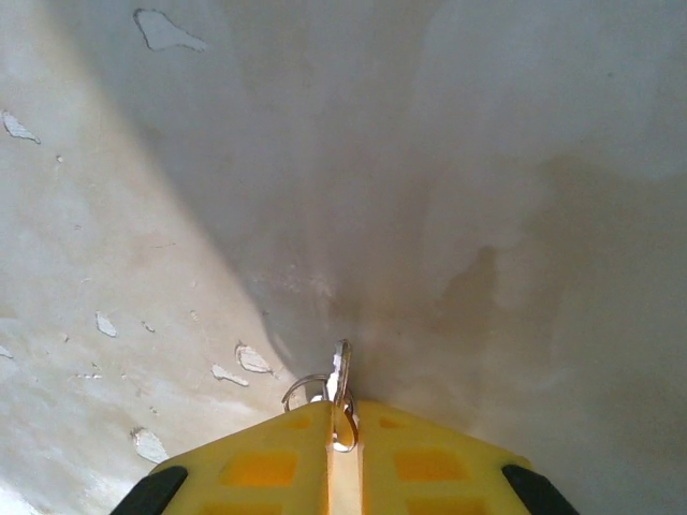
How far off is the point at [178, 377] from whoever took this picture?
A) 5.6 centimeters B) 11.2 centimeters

B

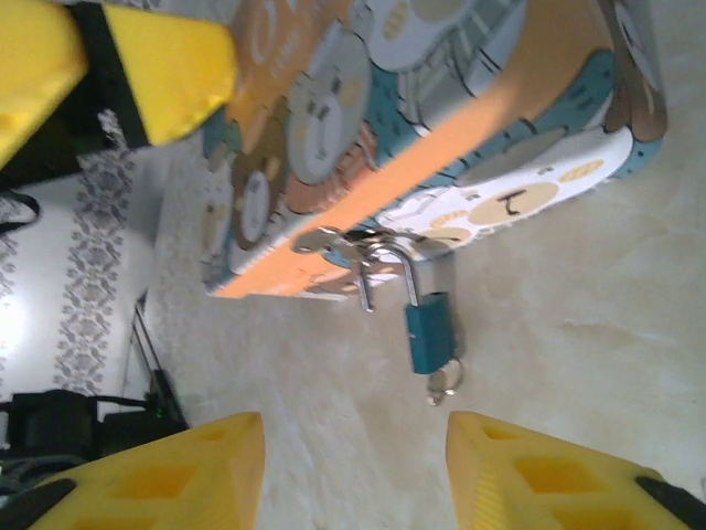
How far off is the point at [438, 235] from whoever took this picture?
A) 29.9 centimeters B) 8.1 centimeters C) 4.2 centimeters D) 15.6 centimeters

D

